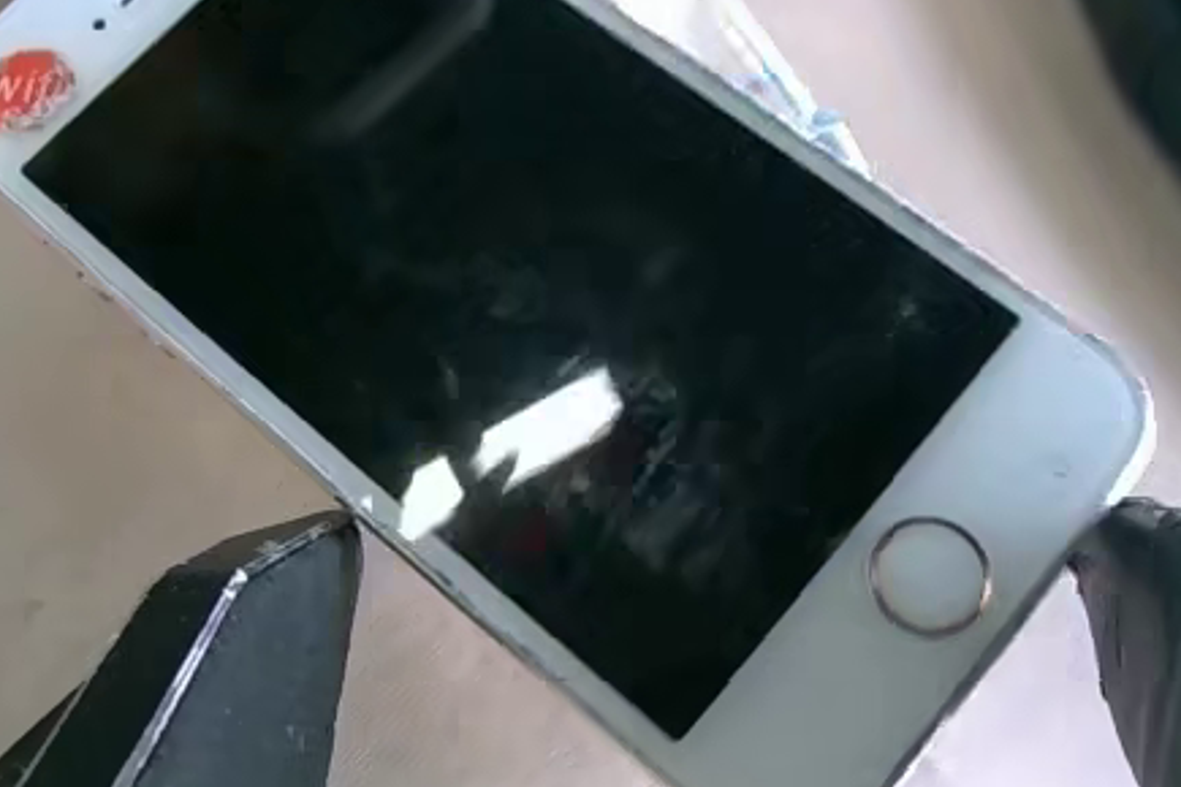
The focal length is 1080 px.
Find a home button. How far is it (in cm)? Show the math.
Pixel: (932, 579)
Edges: (870, 576), (989, 576)
Apparent span = 989 - 870 = 119 px
Actual span ≈ 1.0 cm
Distance = focal length * actual span / apparent span = 1080 * 1.0 / 119 = 9.1 cm
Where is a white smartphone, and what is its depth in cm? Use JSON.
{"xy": [707, 424], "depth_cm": 9.8}
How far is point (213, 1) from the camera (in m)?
0.116
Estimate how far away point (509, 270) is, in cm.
10.5
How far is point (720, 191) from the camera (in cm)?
10.6
